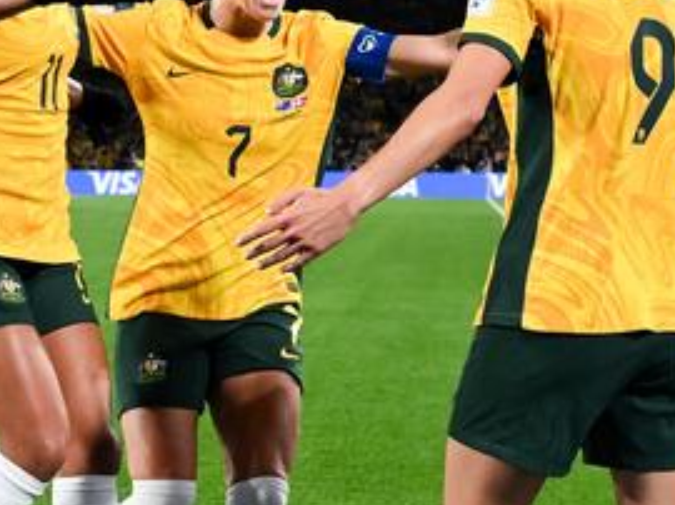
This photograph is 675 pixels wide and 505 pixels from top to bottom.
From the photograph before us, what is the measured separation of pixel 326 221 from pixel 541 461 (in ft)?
2.33

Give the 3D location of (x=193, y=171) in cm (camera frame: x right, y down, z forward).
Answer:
(-35, -20, 930)

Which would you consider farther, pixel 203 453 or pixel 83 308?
pixel 203 453

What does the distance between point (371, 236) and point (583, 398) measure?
52.7m

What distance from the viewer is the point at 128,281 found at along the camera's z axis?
9.28 m

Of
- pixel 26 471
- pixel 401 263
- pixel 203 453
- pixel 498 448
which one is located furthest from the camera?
pixel 401 263

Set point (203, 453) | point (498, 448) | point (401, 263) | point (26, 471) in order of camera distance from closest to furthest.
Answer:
1. point (498, 448)
2. point (26, 471)
3. point (203, 453)
4. point (401, 263)

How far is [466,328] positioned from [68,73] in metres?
20.7

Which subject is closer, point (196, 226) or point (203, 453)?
point (196, 226)

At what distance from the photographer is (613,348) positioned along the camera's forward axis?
7.10m

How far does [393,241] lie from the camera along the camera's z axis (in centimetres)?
5691

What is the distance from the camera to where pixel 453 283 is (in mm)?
40118

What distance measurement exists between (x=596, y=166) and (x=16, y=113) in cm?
249

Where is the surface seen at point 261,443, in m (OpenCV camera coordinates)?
(-0.19, 0.47, 9.32)

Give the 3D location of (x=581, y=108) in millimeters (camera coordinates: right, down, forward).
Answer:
(458, -270, 7122)

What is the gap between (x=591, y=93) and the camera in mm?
7110

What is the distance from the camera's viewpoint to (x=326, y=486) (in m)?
16.3

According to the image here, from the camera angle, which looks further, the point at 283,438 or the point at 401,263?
the point at 401,263

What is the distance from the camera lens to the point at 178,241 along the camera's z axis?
362 inches

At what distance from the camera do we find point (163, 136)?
369 inches

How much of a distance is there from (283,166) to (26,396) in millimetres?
905

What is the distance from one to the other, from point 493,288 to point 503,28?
0.58 m

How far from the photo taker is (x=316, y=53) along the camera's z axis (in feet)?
31.0
